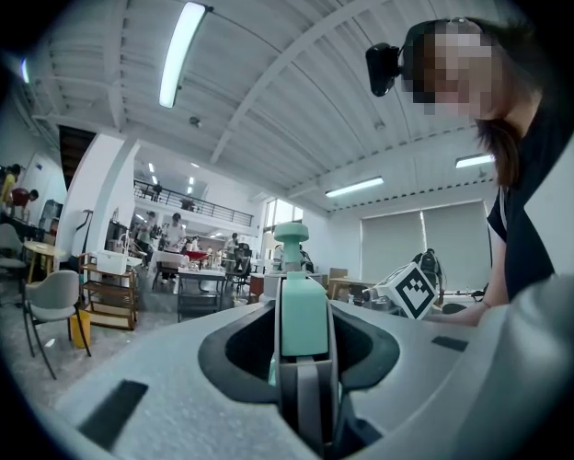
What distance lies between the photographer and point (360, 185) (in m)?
2.33

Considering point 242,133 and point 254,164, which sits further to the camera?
point 254,164

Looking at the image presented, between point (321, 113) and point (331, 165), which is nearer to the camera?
point (321, 113)

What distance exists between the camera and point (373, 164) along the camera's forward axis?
2.00m

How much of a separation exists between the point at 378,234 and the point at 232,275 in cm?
402.9

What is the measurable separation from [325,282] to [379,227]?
2480mm

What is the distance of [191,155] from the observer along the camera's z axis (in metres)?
2.08

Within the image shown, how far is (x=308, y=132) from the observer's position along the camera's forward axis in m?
1.80

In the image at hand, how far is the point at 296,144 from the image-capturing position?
2.07m

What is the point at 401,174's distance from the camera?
2.22m

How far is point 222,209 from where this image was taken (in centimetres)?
598.9

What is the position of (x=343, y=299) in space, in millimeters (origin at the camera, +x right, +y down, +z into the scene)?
(1550, 1923, 3428)

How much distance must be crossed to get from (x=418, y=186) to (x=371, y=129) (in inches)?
83.94

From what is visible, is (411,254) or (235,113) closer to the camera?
(235,113)

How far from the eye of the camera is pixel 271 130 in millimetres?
1799

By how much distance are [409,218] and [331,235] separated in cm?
247.6

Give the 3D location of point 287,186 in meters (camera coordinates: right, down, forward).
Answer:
(0.009, -1.107, 3.424)

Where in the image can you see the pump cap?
[291, 238]
